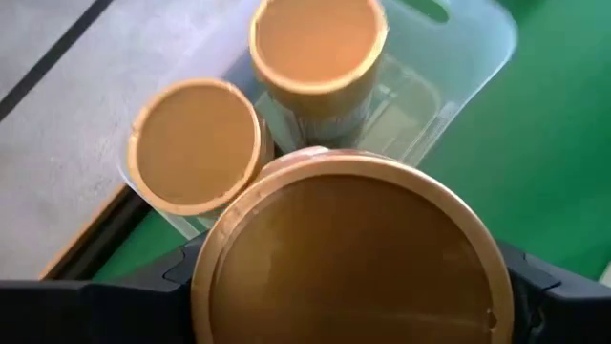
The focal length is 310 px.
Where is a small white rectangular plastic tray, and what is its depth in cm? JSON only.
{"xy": [444, 56], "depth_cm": 20.8}
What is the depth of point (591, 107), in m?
0.222
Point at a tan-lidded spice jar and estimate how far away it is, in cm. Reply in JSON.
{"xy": [317, 37], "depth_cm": 12.6}
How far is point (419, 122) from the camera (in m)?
0.232
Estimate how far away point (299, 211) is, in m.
0.065
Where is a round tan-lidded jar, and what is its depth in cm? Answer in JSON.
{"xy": [200, 146], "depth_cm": 12.1}
